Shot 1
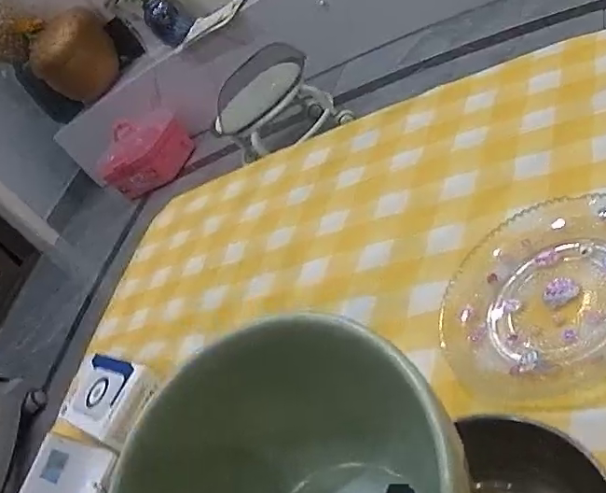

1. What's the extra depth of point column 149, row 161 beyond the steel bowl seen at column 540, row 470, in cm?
195cm.
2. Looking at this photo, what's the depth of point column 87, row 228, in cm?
252cm.
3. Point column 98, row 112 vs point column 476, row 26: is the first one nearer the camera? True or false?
False.
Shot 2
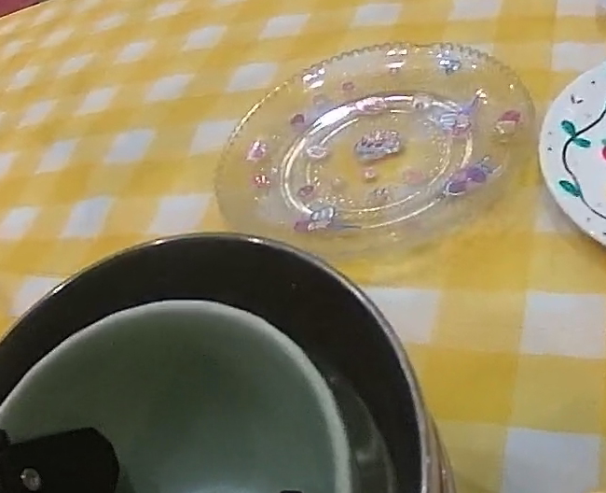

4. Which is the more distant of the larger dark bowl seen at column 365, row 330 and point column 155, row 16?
Point column 155, row 16.
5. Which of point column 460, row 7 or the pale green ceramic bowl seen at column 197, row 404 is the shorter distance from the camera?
The pale green ceramic bowl seen at column 197, row 404.
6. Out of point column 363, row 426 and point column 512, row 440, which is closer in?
Point column 363, row 426.
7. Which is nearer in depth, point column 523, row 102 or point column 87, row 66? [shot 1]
Point column 523, row 102.
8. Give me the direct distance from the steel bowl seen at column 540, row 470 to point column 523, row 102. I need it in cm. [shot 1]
40cm.
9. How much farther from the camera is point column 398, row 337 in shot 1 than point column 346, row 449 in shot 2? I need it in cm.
33cm.
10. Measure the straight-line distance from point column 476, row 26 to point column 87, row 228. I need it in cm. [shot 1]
157cm.
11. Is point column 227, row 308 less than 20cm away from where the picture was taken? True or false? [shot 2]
True.
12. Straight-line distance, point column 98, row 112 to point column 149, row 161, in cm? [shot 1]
43cm.
